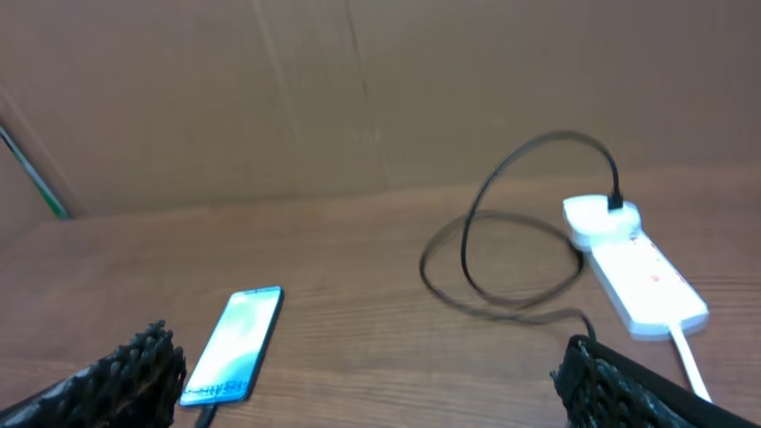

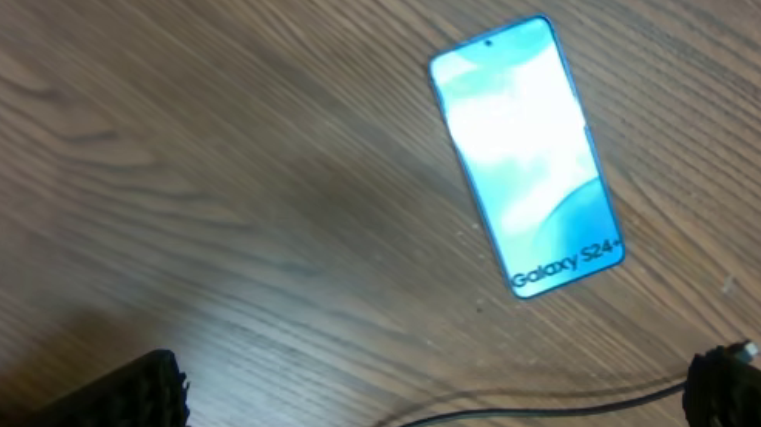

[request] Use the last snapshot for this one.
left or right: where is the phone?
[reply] right
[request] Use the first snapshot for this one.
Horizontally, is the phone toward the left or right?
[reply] left
